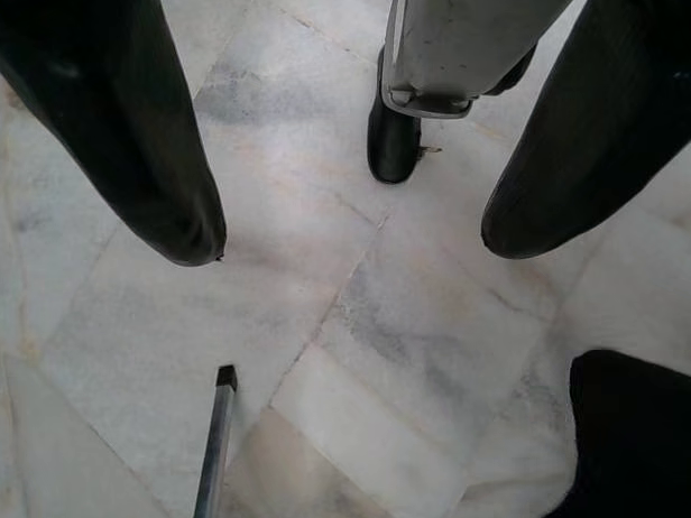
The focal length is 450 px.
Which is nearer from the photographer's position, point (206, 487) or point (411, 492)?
point (206, 487)

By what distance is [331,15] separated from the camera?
0.62 m

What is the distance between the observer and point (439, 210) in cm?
62.1

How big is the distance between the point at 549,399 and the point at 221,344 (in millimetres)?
467

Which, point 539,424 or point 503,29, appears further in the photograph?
point 539,424

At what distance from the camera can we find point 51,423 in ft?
2.15

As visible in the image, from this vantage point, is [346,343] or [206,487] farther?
[346,343]

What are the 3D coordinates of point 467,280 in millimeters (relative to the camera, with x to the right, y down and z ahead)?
(169, 30, 620)

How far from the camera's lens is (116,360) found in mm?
648

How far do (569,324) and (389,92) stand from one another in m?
0.46

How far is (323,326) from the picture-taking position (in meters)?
0.63

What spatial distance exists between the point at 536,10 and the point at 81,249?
0.67 metres

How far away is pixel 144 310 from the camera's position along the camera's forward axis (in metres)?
0.65

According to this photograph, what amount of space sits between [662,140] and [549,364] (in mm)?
625

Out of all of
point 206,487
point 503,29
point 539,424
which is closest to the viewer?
point 503,29

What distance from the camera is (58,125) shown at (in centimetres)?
6.3

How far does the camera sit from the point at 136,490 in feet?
2.12

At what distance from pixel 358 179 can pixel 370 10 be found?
23.2cm

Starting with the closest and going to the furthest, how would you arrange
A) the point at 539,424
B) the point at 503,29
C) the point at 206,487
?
the point at 503,29 → the point at 206,487 → the point at 539,424

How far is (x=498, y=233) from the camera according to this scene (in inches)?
3.92

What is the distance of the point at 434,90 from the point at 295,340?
0.44 metres

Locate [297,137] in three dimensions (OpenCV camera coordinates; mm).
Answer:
(-67, -170, 631)

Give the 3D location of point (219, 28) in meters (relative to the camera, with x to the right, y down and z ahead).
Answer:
(-0.176, -0.321, 0.629)
